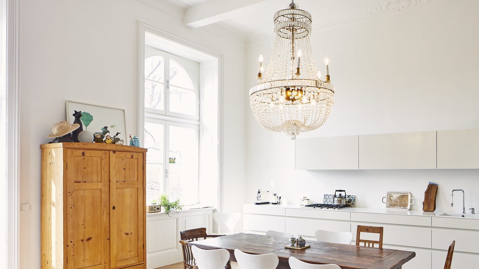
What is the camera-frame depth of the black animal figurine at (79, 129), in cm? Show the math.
Edges: (78, 111), (77, 142)
Actual size across the line of sight ≈ 34.8 cm
Size in the image = √((78 - 77)² + (142 - 111)²) = 31 px
Focal length ≈ 380 px
Distance = focal length × actual size / size in the image = 380 × 34.8 / 31 = 426.6 cm
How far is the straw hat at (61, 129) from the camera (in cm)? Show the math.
Edges: (47, 137), (78, 123)
Actual size across the line of sight ≈ 35.4 cm
Size in the image = √((78 - 47)² + (137 - 123)²) = 34 px
Distance = focal length × actual size / size in the image = 380 × 35.4 / 34 = 395.6 cm
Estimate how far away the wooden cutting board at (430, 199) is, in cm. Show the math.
Edges: (431, 182), (428, 212)
Actual size across the line of sight ≈ 39.9 cm
Size in the image = √((431 - 428)² + (212 - 182)²) = 30 px
Distance = focal length × actual size / size in the image = 380 × 39.9 / 30 = 505.4 cm
